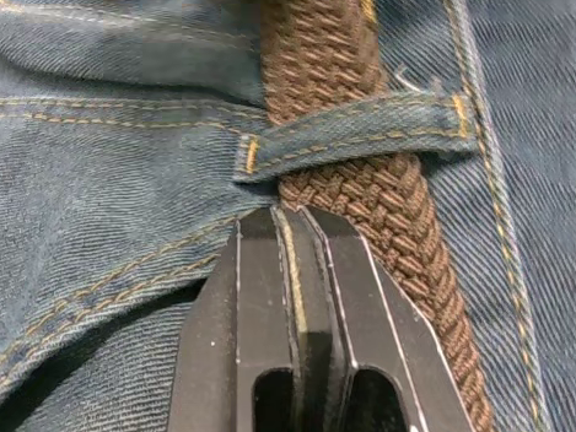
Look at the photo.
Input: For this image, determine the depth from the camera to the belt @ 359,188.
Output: About 95 mm
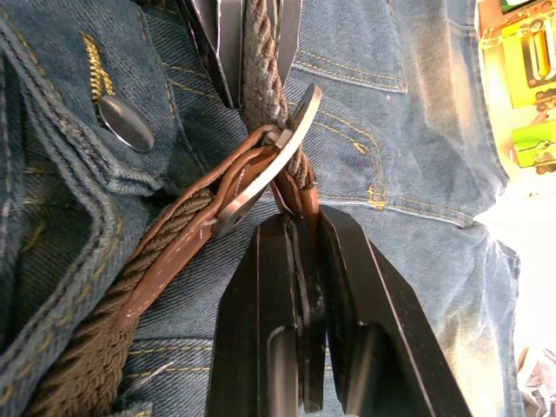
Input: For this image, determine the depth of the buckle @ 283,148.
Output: About 79 mm
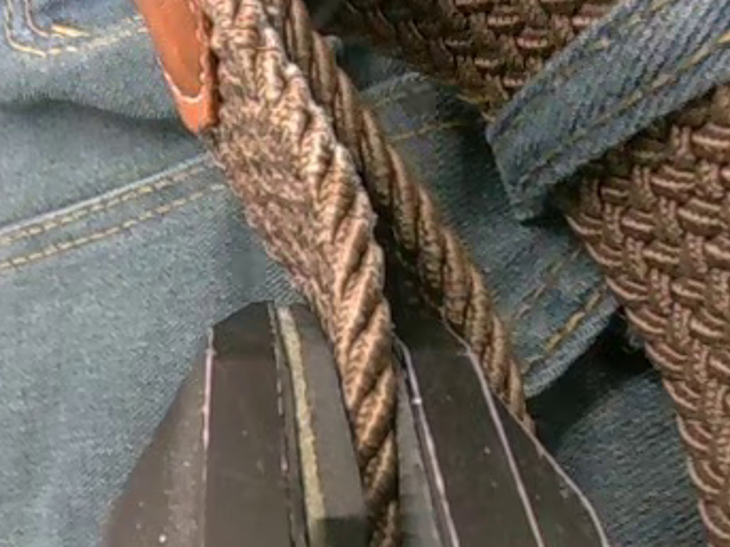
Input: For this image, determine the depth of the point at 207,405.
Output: About 66 mm
